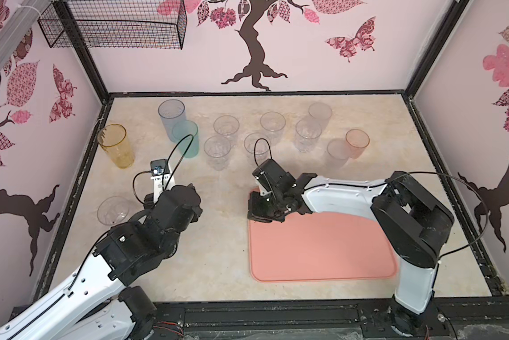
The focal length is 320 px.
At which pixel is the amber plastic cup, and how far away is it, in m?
(116, 143), 0.921 m
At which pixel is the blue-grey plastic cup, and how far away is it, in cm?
(171, 112), 104.3 cm
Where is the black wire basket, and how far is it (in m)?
(158, 21), 0.816 m
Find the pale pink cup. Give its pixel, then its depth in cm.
(338, 149), 98.8 cm
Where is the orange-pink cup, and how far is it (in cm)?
(357, 140), 100.6 cm
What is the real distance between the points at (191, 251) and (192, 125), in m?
0.364
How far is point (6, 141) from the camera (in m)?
0.768
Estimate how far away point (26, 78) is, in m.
0.836
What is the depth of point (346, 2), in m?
1.006
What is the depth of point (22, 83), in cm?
82.0
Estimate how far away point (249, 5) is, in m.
1.009
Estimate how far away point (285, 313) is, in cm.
78.6
